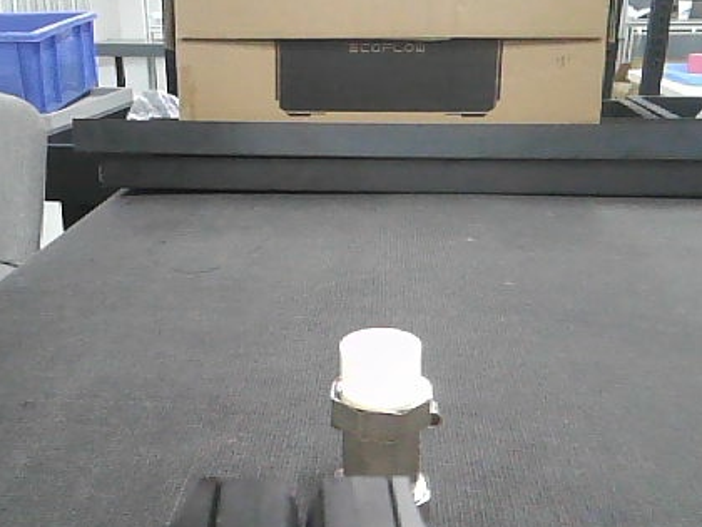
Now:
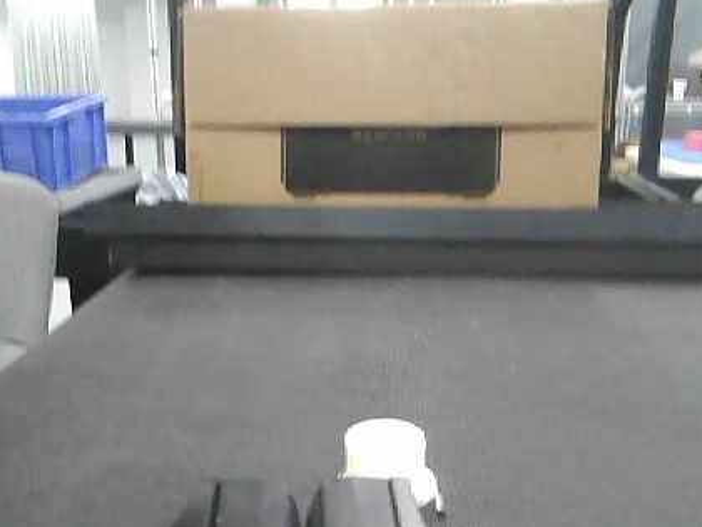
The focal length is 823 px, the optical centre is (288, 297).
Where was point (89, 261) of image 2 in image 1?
[80, 182]
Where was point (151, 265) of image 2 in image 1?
[143, 185]
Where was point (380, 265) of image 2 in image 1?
[376, 184]
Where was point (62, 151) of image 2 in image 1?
[50, 69]
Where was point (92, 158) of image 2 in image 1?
[81, 77]
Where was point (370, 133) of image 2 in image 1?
[367, 45]
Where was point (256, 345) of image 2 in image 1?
[250, 262]
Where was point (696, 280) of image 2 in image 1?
[695, 198]
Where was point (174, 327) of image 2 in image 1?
[167, 245]
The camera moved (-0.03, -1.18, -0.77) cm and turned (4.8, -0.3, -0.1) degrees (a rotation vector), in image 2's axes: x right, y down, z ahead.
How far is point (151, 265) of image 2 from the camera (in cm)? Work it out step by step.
Match in image 1: (143, 185)
Lens distortion: small
Corrected for the turn = (143, 185) rotated by (-4.8, 0.3, 0.1) degrees = (149, 254)
Disparity in y = 254 - 265 = -11 px
Pixels from centre = 254 - 297 = -43 px
Depth = (focal length * move down - pixels from centre * move ahead) / disparity = (823 * (-1.18) - (-43) * (-0.77)) / (-11) = (-971.14 - 33.11) / (-11) = -1004.25 / (-11) = 91.3 cm
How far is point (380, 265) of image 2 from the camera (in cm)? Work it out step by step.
Match in image 1: (376, 184)
Lens distortion: small
Corrected for the turn = (376, 184) rotated by (-4.8, 0.3, 0.1) degrees = (380, 254)
Disparity in y = 254 - 265 = -11 px
Pixels from centre = 254 - 297 = -43 px
Depth = (focal length * move down - pixels from centre * move ahead) / disparity = (823 * (-1.18) - (-43) * (-0.77)) / (-11) = (-971.14 - 33.11) / (-11) = -1004.25 / (-11) = 91.3 cm
